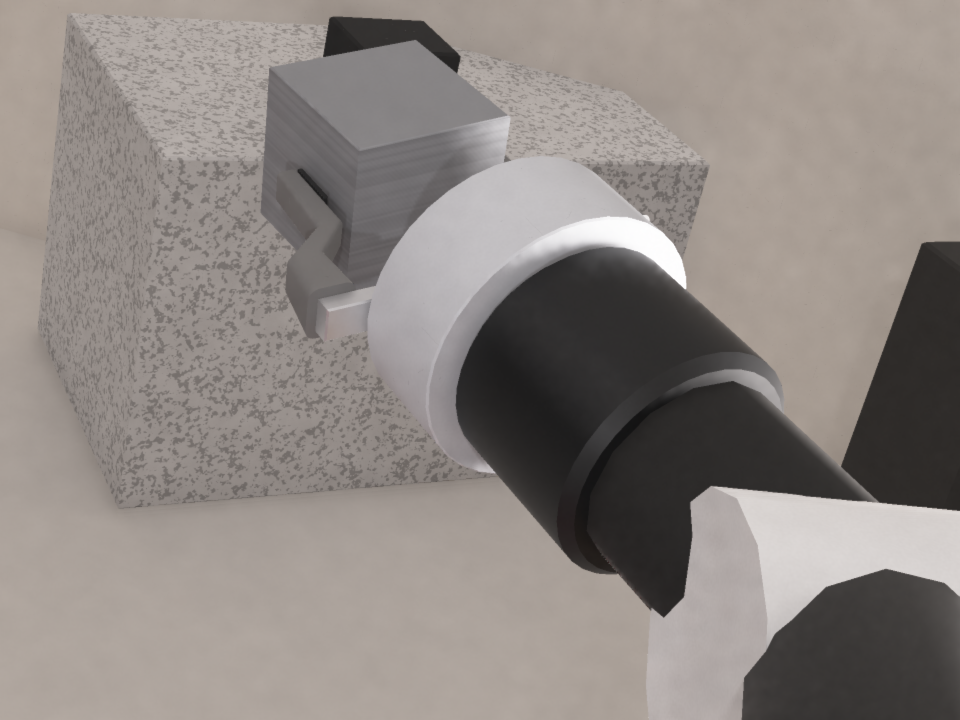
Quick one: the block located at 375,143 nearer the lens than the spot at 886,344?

Yep

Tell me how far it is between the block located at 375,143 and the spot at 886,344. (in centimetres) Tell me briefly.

approx 163.3cm

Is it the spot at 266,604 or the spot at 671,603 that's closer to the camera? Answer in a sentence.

It looks like the spot at 671,603 is nearer.

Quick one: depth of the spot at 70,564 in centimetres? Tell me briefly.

About 236.5cm from the camera.

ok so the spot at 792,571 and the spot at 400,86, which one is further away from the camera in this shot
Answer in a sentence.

The spot at 400,86, it's more distant.

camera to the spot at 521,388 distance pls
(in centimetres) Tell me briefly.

Approximately 42.0cm.

